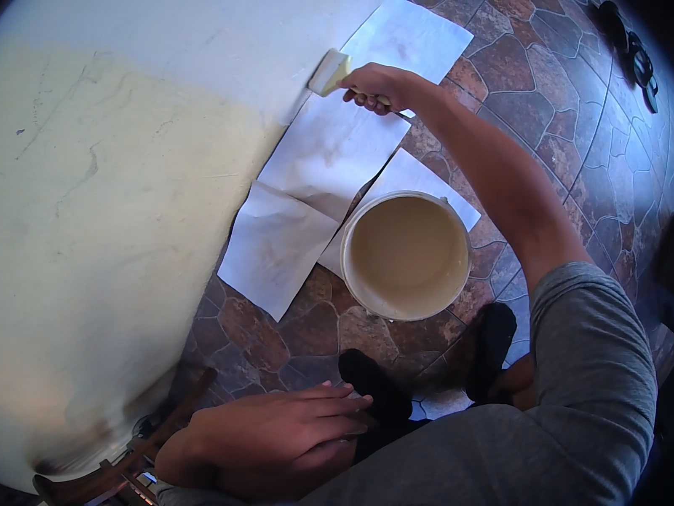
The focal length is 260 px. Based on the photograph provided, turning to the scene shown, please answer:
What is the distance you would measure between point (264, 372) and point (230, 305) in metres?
0.24

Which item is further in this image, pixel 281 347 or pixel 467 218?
pixel 281 347

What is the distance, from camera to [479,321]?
0.52m

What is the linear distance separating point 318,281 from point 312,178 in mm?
225

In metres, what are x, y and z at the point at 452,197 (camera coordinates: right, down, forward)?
(0.229, -0.109, 0.466)

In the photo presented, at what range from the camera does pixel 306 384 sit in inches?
26.38

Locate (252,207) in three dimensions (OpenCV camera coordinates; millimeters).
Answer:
(-188, -103, 548)

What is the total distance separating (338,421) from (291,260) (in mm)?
413

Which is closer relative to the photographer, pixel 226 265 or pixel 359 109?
pixel 359 109

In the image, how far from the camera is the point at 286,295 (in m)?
0.60

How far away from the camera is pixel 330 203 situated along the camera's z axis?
0.50m

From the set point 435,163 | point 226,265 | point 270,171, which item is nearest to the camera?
point 435,163

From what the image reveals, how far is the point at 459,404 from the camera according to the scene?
578 millimetres

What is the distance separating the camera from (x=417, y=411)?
0.62 m

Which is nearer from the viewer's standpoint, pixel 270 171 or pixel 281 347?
pixel 270 171

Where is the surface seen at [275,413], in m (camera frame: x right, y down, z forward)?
(-0.049, 0.132, 0.179)

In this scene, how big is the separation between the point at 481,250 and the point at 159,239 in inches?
24.05

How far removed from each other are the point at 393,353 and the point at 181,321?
602mm

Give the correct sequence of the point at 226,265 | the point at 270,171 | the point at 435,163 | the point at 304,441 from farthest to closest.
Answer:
the point at 226,265 > the point at 270,171 > the point at 435,163 > the point at 304,441

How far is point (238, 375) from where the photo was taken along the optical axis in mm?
737

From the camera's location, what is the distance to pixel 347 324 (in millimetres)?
587

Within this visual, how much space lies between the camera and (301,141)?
509mm

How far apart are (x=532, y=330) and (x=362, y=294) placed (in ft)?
0.83
